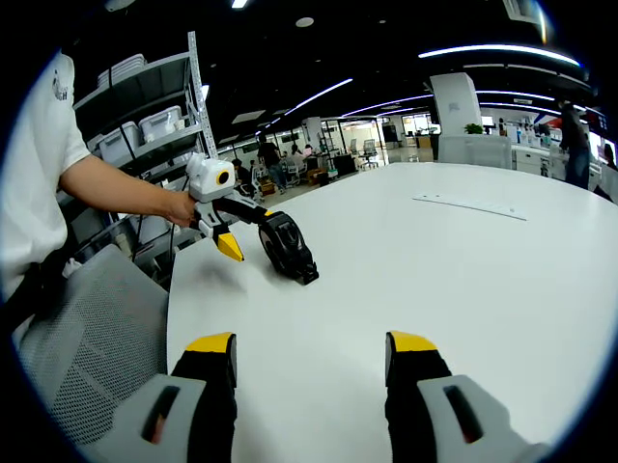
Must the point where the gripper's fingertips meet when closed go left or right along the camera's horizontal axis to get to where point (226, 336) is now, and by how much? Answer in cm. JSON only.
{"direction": "left", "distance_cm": 5.1}

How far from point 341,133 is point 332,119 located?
492mm

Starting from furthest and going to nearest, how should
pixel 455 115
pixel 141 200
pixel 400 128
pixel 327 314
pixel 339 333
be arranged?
pixel 400 128
pixel 455 115
pixel 141 200
pixel 327 314
pixel 339 333

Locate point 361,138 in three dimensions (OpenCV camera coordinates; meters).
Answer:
(1.340, -2.748, 5.013)

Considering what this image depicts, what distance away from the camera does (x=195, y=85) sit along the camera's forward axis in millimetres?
743

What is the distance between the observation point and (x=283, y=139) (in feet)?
17.139

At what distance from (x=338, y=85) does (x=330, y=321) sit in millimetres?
5224

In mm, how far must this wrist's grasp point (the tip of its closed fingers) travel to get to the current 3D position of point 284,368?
68

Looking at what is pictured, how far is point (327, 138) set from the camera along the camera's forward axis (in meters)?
5.085

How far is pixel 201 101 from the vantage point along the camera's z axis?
0.799m

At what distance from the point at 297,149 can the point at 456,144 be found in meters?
4.886

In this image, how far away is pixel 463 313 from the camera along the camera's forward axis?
5.84 inches

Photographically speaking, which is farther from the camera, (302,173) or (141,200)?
(302,173)

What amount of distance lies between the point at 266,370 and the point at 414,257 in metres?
0.228

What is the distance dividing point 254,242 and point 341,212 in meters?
0.216

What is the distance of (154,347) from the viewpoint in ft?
0.658

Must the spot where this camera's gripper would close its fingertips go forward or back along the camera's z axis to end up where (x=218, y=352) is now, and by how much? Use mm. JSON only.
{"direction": "back", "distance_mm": 47}

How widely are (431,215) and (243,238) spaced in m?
0.432

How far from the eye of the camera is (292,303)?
9.33 inches

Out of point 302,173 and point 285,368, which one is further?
point 302,173

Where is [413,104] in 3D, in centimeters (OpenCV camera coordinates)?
(276.5, -367.3, 420.5)

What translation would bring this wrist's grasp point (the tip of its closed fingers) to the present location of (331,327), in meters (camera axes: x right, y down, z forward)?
(0.015, 0.026, 0.064)

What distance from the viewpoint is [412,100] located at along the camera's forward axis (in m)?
4.169

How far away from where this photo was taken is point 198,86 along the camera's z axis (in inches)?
29.58

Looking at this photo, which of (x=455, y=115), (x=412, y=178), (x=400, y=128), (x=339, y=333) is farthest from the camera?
(x=400, y=128)

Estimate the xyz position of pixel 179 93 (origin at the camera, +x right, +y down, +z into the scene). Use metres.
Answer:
(-1.085, -1.186, 1.072)

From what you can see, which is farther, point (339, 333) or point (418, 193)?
point (418, 193)
